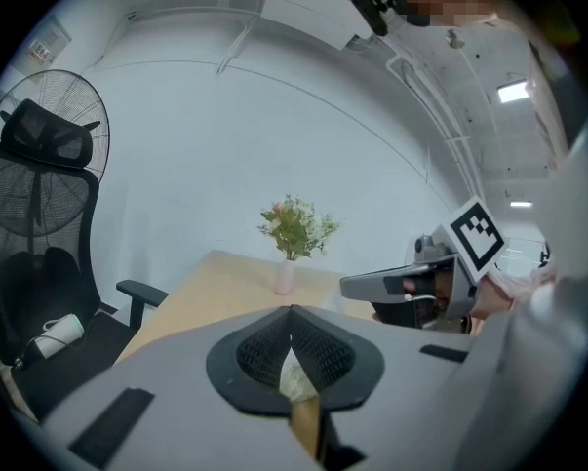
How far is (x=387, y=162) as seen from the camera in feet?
4.141

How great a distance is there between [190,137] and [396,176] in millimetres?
1835

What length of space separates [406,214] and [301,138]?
53.65 inches

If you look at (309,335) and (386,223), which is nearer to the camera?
(309,335)

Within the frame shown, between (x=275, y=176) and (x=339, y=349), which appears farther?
(x=275, y=176)

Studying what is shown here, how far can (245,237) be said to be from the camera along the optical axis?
882mm

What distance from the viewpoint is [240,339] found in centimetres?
6.2

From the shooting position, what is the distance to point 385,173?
1258mm

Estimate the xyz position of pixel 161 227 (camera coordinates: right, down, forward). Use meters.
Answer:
(-0.801, -0.051, 0.706)

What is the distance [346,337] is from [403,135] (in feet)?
7.363

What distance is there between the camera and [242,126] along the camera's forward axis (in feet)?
2.661

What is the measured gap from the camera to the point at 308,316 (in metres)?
0.089

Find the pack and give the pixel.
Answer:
[294,372]

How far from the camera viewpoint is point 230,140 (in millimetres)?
799

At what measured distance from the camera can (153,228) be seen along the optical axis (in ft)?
2.257

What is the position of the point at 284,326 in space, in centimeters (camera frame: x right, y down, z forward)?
(-0.7, 6.4, 9.3)

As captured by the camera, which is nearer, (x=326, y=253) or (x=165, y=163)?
(x=326, y=253)

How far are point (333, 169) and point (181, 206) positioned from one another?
3.529ft
